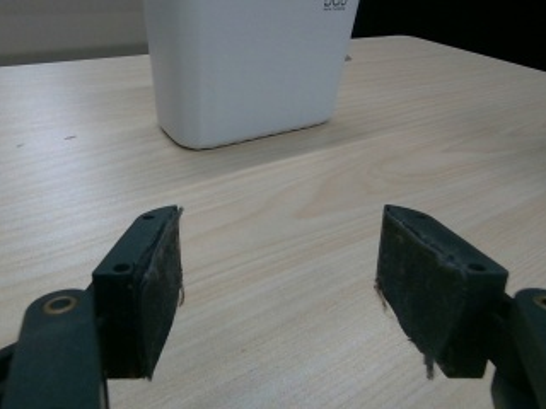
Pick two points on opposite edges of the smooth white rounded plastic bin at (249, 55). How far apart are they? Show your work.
Actual size ≈ 14.0 cm
Edge pixels: (152, 74), (340, 74)
Apparent size = 340 − 152 = 188 px
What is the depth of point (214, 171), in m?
0.242
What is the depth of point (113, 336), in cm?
7.0
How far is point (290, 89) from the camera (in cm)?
26.7
